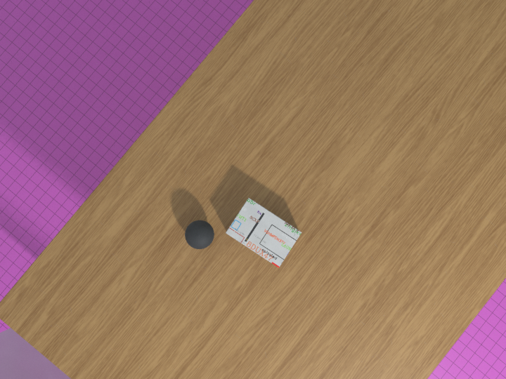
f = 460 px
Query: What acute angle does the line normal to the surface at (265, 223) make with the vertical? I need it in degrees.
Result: 0 deg
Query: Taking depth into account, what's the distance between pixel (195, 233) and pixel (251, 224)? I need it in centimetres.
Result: 10.8 centimeters
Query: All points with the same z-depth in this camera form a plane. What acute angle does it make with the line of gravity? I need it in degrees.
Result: 87 deg
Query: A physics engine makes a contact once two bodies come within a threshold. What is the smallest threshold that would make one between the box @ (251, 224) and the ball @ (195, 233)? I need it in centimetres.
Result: 2.3 centimeters
